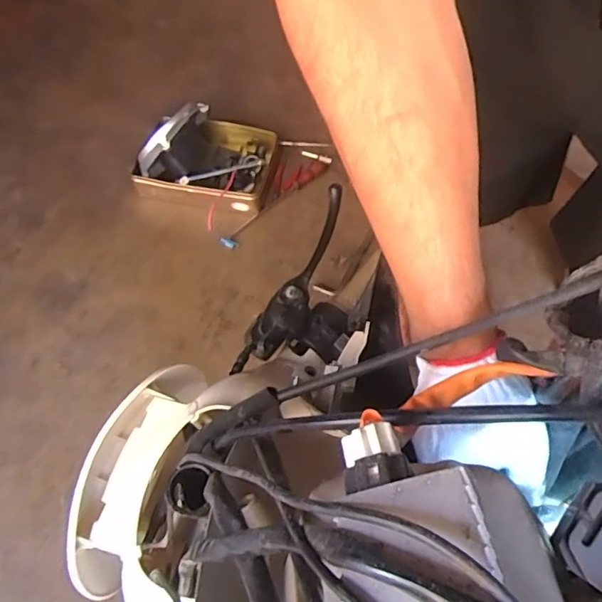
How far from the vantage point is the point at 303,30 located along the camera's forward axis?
10.41 inches

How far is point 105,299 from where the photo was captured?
1158 millimetres

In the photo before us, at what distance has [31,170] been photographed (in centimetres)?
140.0

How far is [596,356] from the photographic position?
0.829 ft

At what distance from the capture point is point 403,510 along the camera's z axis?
0.16m

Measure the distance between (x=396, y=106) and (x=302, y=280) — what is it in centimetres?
31.4

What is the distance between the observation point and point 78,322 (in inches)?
43.94

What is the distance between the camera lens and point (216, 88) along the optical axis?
5.243 feet

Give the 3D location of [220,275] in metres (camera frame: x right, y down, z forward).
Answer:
(-0.175, -0.055, 1.171)

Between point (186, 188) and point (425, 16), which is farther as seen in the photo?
point (186, 188)

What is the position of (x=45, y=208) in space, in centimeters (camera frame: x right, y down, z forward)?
(-62.5, -22.6, 132.1)

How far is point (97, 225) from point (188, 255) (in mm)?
259

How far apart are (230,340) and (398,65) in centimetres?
87.3

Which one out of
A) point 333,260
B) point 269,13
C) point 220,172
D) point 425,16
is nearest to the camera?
point 425,16

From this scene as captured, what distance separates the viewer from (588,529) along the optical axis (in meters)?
0.19

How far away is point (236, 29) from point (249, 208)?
0.86 metres

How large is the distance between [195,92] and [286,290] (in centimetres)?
124.4

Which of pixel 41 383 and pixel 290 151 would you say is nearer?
pixel 41 383

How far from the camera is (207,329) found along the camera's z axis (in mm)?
1106

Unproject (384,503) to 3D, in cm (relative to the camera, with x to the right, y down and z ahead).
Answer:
(2.6, 6.2, 16.6)

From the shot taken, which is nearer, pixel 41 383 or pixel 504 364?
pixel 504 364

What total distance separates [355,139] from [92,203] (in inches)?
47.65

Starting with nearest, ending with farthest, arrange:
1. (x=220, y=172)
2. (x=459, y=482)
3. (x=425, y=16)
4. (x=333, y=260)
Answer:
(x=459, y=482), (x=425, y=16), (x=333, y=260), (x=220, y=172)
